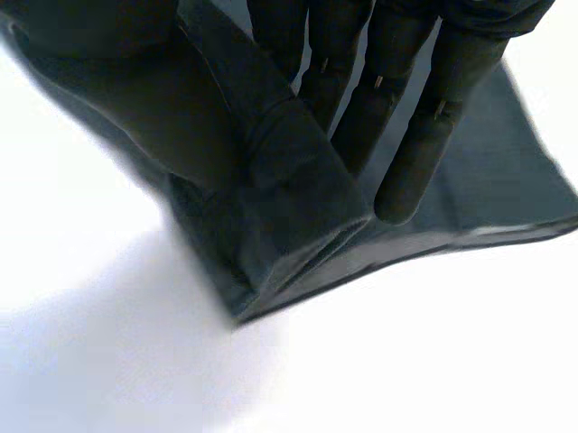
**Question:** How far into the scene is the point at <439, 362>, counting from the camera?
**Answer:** Approx. 8.3 inches

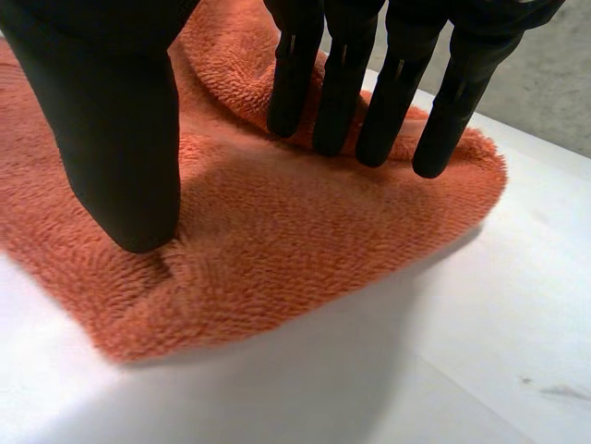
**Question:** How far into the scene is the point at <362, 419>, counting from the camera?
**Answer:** Approx. 4.2 inches

